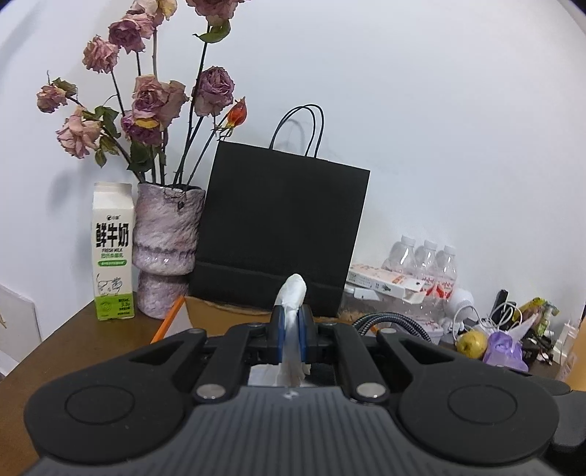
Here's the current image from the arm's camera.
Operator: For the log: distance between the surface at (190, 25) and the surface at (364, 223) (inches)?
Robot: 23.7
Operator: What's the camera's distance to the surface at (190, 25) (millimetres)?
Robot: 436
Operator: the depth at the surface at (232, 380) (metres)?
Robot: 0.062
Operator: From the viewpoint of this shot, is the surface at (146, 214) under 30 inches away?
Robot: Yes
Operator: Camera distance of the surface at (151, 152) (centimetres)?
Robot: 36.5
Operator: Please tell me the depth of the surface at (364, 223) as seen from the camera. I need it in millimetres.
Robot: 562
